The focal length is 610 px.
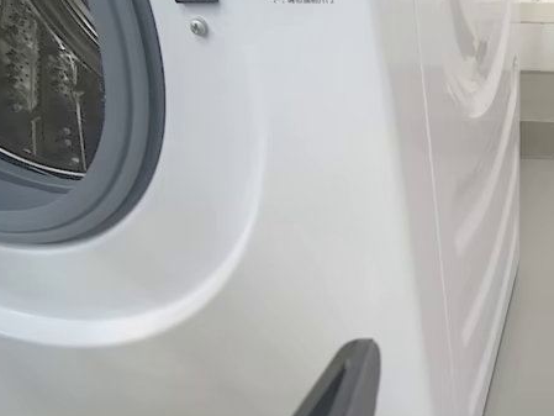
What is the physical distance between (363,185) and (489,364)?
0.36 m

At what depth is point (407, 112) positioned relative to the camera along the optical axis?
0.979ft

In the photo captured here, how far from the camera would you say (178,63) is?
0.34 m

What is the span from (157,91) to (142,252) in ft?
0.39

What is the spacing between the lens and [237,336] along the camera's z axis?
0.41 meters

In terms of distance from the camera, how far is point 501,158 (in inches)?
21.25

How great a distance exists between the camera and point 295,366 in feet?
1.34

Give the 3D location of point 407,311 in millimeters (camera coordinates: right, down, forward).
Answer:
(72, 60, 343)

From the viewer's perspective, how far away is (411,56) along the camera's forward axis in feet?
0.97

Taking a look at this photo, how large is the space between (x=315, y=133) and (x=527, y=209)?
25.46 inches

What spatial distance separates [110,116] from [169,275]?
0.360ft

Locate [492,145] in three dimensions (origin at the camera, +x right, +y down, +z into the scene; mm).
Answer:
(179, -55, 499)

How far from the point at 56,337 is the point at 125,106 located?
0.21 meters

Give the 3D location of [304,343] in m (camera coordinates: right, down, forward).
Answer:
(0.017, 0.086, 0.392)

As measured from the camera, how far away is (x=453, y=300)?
0.41 meters

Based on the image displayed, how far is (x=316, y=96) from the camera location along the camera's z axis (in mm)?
294

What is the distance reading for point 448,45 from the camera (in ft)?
1.16

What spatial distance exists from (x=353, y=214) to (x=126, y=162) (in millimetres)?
142
